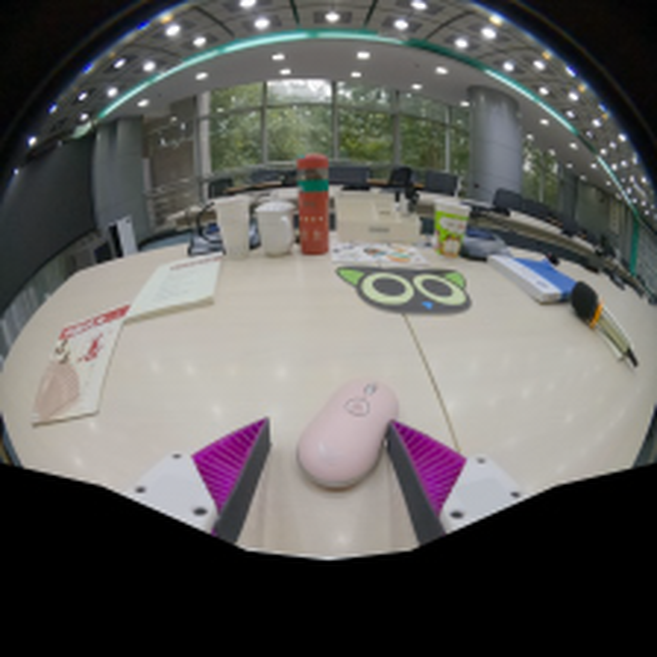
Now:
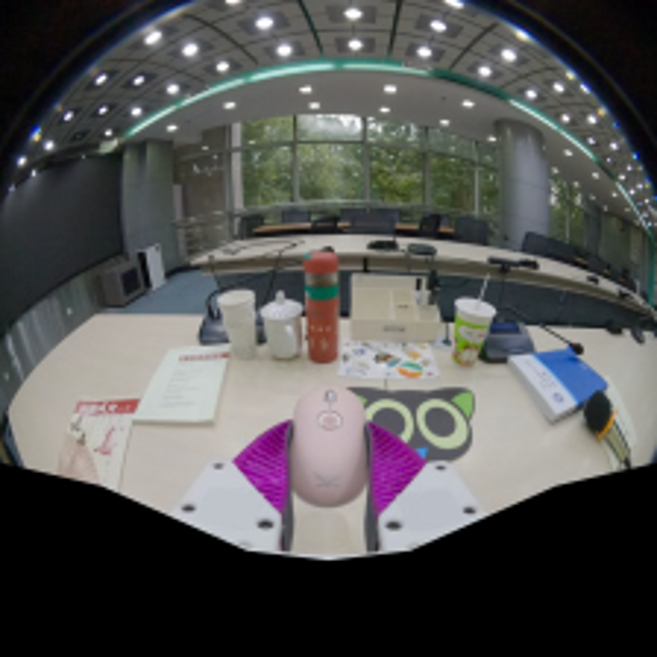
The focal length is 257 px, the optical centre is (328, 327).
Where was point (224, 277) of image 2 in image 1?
[199, 229]
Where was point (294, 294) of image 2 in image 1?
hidden
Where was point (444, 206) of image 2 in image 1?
[414, 166]
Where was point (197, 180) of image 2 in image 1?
[165, 153]
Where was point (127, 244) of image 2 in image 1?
[99, 221]
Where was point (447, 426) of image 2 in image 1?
[444, 291]
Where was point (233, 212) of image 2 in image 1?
[201, 177]
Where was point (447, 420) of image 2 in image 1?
[443, 287]
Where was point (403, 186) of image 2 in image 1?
[371, 149]
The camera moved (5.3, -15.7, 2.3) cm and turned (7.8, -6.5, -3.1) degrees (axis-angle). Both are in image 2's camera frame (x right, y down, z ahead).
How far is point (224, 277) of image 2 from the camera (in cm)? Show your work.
In image 1: (199, 229)
Lens distortion: too large to triangulate
Depth: about 176.3 cm
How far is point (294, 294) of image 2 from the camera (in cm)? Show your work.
In image 1: hidden, so can't triangulate
Depth: about 218.8 cm
